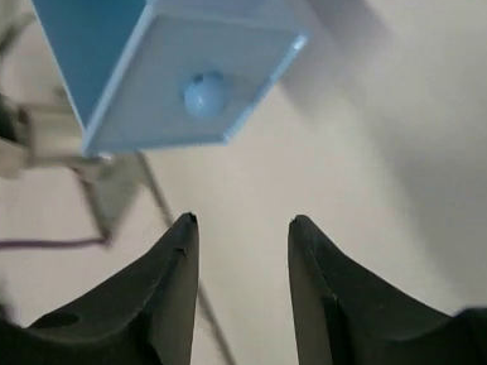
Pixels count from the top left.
[request] Which is closest to the camera between the round blue knob at x=206, y=92 and the plain light blue drawer at x=169, y=29?
[reply] The plain light blue drawer
[request] How wide does the hand have to open to take the round blue knob at x=206, y=92 in centimetres?
[reply] ~1.7 centimetres
